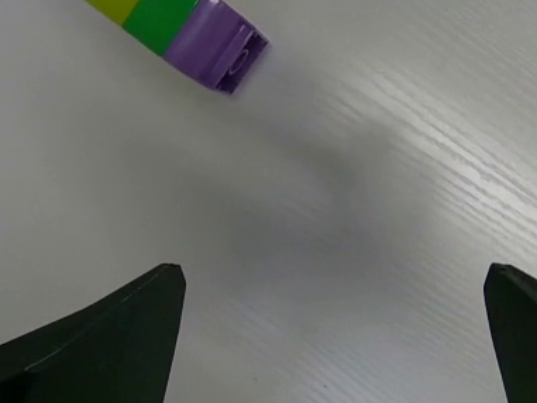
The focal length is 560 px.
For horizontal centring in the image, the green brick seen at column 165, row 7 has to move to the right.
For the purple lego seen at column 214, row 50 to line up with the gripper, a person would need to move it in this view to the right.
